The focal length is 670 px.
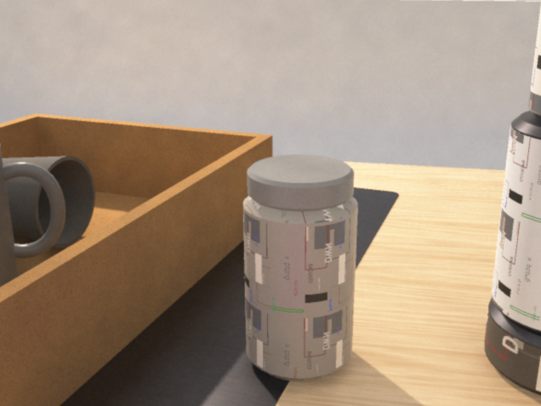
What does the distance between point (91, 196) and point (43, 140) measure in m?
0.149

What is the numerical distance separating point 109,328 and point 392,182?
1.329ft

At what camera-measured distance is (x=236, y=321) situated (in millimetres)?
437

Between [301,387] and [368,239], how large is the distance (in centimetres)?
21.9

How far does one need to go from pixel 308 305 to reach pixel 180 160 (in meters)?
0.315

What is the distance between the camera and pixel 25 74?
1.003 meters

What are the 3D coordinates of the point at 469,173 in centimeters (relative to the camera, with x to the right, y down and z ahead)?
(22.5, -3.4, 74.6)

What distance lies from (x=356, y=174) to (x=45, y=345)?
465mm

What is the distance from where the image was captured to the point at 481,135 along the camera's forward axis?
89.0 centimetres

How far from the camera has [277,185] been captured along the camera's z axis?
33.5cm

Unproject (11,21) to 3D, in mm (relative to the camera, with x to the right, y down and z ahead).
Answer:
(-373, -261, 980)

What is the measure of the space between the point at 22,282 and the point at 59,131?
0.377 metres

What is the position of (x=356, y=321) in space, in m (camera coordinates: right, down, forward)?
(0.057, 0.078, 0.437)

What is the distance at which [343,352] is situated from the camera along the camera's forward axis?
373mm

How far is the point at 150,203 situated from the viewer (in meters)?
0.432

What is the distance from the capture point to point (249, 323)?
1.232 ft

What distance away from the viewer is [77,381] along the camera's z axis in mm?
369

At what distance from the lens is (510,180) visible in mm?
347
